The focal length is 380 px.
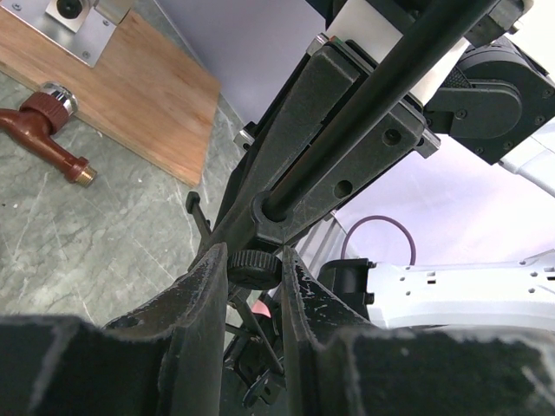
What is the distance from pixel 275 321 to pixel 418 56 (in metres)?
0.43

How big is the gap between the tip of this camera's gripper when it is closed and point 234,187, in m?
0.08

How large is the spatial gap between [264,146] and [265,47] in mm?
504

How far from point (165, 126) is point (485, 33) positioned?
1.335ft

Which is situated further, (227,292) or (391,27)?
(391,27)

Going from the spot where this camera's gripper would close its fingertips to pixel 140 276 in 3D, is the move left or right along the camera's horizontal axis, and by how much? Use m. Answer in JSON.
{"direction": "left", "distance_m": 0.135}

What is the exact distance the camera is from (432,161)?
0.62 metres

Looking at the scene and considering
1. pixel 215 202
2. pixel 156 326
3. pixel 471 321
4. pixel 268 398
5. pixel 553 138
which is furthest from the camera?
pixel 215 202

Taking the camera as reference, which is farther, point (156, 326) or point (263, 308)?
point (263, 308)

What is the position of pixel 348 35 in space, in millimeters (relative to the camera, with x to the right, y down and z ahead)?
(33, -81, 176)

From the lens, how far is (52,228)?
34.0 centimetres

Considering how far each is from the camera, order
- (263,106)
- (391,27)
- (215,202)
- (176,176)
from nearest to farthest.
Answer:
(391,27), (176,176), (215,202), (263,106)

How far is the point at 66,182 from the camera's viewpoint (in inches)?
14.49

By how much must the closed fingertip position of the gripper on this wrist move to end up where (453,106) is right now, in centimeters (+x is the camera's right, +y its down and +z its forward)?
(11.5, -8.0, 7.8)

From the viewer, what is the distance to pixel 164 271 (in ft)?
1.35

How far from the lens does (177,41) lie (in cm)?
60.7

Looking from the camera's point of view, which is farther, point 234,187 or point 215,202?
point 215,202

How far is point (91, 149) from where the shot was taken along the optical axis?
0.40m

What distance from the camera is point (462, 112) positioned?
22.8cm

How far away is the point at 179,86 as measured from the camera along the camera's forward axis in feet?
1.76

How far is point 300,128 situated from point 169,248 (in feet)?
0.98

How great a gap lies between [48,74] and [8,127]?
8.8 cm

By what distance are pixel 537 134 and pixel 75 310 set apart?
38.7cm

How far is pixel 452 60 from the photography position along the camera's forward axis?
6.69 inches

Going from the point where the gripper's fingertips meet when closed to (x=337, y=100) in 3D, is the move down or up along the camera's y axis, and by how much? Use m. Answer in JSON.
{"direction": "up", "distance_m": 0.067}

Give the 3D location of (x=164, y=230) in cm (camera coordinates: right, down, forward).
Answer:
(-13.2, 2.6, 43.4)

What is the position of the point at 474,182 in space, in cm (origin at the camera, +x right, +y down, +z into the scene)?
(32.0, -4.2, 60.9)
